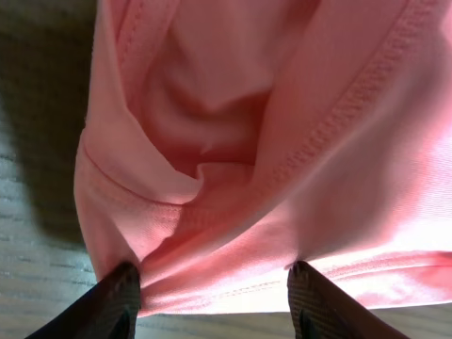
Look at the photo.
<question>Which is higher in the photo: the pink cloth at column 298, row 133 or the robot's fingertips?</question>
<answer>the pink cloth at column 298, row 133</answer>
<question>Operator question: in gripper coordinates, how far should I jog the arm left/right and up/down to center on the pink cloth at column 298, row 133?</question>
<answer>right 2.3 cm, then up 4.6 cm</answer>
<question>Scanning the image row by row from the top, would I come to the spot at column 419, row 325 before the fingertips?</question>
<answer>no</answer>
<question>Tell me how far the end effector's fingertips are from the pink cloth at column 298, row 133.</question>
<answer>about 5.1 cm</answer>
